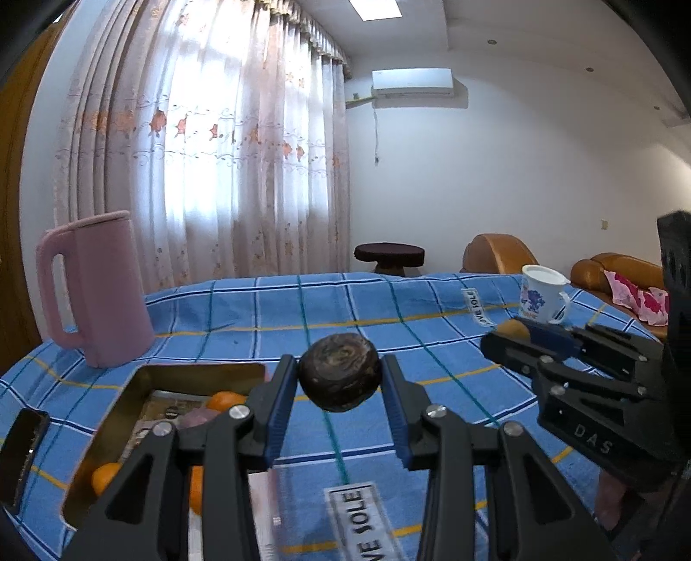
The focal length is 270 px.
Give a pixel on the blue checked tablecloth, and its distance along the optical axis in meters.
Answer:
(432, 302), 0.441 meters

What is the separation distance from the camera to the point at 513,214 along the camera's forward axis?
203.9 cm

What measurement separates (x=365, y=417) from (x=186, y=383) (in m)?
0.183

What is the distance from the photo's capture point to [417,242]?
2.470m

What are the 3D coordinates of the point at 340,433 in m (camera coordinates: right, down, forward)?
(0.002, 0.122, 0.210)

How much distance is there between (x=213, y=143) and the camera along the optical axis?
1033mm

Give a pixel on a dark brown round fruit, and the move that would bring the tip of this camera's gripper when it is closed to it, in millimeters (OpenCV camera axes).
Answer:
[340,376], offset (1, -1, -23)

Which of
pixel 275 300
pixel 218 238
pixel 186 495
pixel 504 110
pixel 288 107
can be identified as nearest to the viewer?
pixel 186 495

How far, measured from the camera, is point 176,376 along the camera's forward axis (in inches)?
8.86

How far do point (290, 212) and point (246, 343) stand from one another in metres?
1.515

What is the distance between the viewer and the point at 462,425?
0.224ft

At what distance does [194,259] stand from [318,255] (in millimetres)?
1185

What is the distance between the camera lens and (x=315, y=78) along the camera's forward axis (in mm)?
1673

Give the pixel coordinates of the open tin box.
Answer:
(143, 380)

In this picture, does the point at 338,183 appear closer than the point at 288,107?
No

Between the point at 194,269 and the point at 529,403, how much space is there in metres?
1.298

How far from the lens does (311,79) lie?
1.628 m

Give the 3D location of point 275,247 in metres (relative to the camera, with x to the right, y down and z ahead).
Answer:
(-0.386, -0.299, 1.595)

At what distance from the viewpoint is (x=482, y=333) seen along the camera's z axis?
1.246ft

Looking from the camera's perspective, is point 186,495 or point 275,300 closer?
point 186,495
